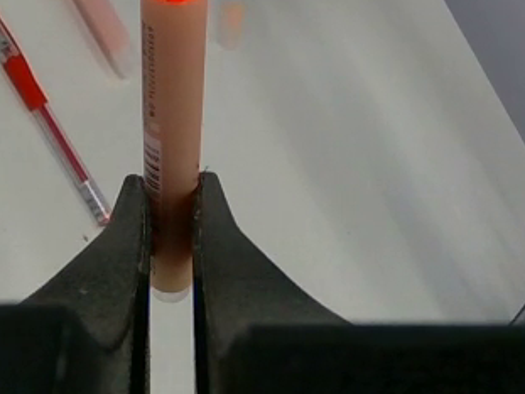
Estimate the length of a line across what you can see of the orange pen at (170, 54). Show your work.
True size ≈ 1.1 cm
Edge pixels: (142, 54), (205, 54)
Size in the image = 205 - 142 = 63 px
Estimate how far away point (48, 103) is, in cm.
35.8
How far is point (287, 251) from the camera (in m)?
0.425
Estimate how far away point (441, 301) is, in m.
0.502
